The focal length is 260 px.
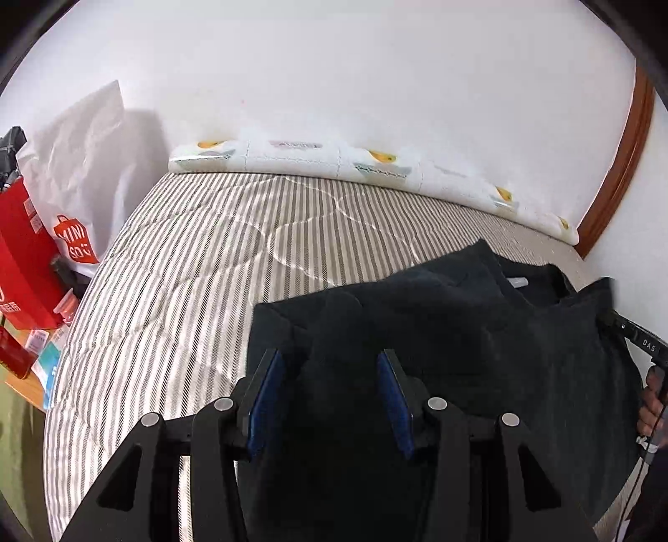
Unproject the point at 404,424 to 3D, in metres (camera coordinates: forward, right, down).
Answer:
(0.075, 0.025, 0.045)

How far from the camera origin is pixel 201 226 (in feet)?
0.774

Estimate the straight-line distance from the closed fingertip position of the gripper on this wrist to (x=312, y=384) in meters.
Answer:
0.023

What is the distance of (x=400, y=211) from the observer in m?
0.317

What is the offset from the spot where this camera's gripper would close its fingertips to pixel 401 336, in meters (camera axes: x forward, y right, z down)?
(0.037, 0.048, -0.004)

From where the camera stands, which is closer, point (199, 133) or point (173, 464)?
point (173, 464)

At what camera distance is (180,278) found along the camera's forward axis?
19.3cm

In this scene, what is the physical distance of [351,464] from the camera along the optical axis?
11.8 centimetres

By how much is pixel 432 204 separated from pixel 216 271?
0.308 meters

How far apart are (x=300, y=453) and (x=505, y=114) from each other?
527 mm

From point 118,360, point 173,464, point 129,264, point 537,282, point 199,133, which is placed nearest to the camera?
point 173,464

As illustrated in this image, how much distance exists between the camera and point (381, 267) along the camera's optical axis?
0.240 meters

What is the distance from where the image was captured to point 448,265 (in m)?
0.228

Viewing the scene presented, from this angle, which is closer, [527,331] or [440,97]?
[527,331]

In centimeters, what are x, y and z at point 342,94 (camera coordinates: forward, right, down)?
(28.4, 1.8, -27.1)

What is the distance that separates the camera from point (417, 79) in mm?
263

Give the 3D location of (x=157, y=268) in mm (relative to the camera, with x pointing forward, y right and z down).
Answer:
(195, -156, -20)

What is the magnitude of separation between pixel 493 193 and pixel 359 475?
1.502 ft

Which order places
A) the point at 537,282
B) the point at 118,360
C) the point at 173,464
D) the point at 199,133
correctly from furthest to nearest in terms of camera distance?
the point at 199,133 → the point at 537,282 → the point at 118,360 → the point at 173,464

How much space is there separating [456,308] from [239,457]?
0.598 feet

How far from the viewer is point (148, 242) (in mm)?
212

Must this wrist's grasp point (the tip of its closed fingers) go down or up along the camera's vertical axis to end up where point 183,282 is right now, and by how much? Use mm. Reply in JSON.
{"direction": "up", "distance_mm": 42}

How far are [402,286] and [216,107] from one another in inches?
13.67

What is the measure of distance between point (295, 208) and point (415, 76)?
0.877 feet

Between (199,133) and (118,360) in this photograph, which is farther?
(199,133)

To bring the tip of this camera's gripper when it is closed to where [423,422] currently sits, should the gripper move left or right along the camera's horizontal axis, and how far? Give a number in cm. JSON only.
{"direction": "right", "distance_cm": 3.1}

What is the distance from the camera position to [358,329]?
6.29 inches
